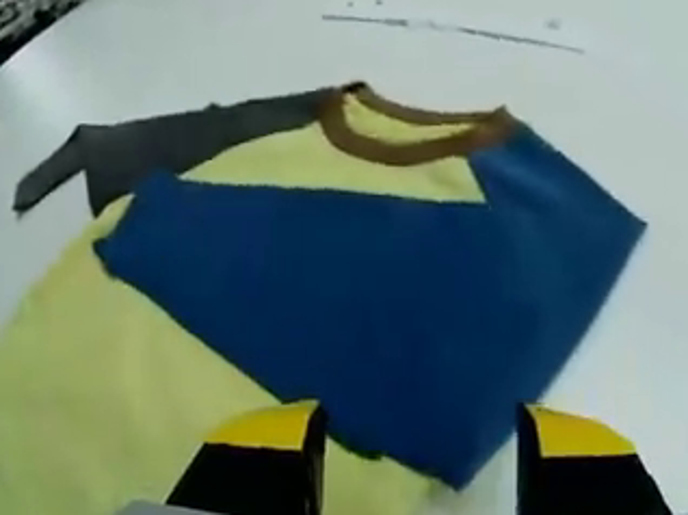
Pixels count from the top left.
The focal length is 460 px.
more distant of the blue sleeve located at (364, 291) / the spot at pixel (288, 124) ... the spot at pixel (288, 124)
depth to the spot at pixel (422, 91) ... 0.315 m
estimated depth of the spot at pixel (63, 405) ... 0.234 m
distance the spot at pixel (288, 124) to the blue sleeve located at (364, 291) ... 0.169 m
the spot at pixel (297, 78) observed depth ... 0.383 m
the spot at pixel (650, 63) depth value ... 0.264 m
